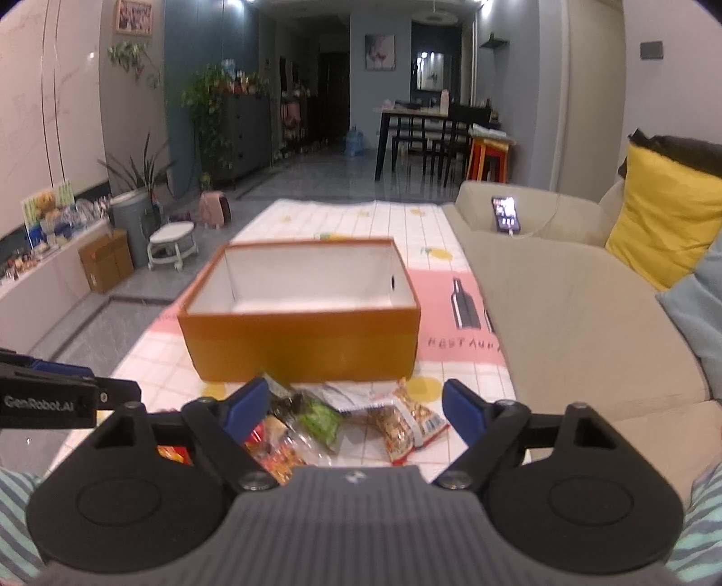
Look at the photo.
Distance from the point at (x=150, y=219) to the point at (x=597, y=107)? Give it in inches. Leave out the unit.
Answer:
126.1
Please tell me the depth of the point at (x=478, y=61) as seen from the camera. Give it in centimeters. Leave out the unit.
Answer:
317.7
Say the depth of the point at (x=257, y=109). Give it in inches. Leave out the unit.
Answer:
126.3
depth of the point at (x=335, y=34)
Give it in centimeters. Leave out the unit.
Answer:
442.1
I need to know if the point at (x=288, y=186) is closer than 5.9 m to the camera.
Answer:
Yes.
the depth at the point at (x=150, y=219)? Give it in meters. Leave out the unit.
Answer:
1.591
